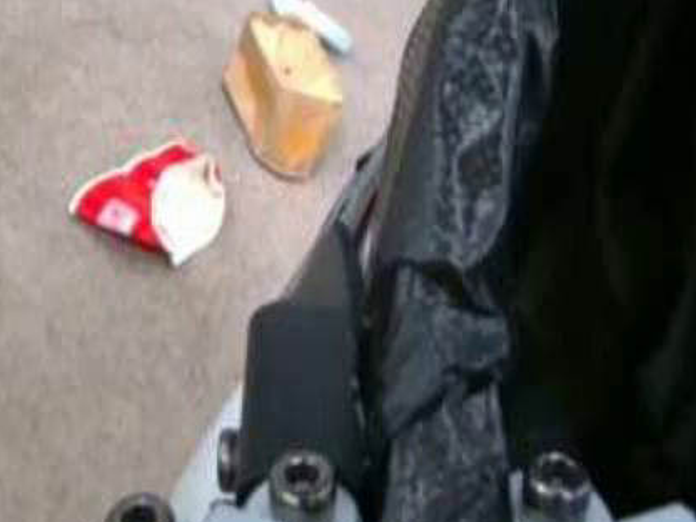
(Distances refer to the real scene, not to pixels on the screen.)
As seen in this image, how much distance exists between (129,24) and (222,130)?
178 mm

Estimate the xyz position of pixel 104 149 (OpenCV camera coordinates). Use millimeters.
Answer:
(-260, -90, 855)

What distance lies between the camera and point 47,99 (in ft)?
2.85

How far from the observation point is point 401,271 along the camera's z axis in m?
0.11

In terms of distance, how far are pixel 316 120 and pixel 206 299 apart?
0.25 m

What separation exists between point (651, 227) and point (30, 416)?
1.798ft

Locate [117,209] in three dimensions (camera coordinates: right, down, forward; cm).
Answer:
(-22.1, -3.8, 76.9)

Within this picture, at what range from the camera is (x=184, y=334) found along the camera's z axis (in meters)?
0.74

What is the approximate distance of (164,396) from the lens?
0.69 m

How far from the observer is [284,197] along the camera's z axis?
0.94 m

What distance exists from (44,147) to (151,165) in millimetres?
110

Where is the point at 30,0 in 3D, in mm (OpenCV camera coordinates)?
(-384, -237, 965)

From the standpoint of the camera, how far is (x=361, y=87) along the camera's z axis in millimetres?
1175

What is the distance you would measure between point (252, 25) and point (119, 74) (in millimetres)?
169

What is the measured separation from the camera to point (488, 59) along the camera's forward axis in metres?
0.13

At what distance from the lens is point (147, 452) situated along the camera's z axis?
64.9cm

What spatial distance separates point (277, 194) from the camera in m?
0.94
